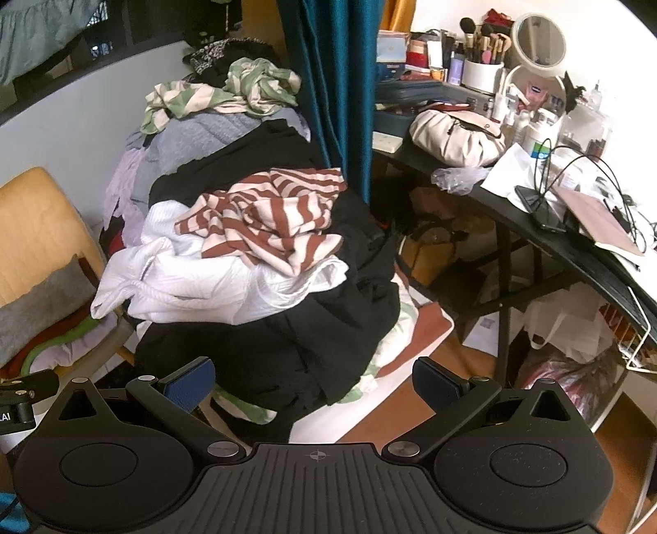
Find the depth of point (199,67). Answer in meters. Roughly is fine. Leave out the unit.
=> 0.52
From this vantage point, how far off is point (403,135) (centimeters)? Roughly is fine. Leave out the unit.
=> 69
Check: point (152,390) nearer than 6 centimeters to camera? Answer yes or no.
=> no
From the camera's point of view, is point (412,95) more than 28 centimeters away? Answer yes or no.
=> yes
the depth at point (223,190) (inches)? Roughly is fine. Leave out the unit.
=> 21
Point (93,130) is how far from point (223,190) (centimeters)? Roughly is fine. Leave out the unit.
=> 160
